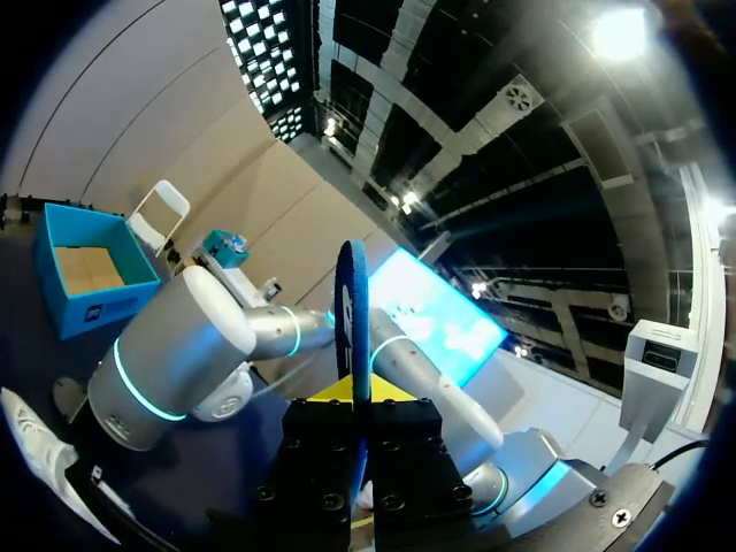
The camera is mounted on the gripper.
[request] How far away from the viewer does point (306, 76) sit?
[reply] 5.30 meters
[request] What distance separates point (487, 244) from the camera?
[reply] 6.18 meters
[request] Would you say point (556, 199) or point (330, 132) is farther from the camera?
[reply] point (330, 132)
[request] Tell me how far into the scene point (441, 120) sits, measured from the camera.
[reply] 4.15 meters
[request] Looking at this photo, what's the depth of point (504, 123)?
[reply] 3.19 meters
[request] Camera distance of point (457, 85)?
[reply] 3.20 meters
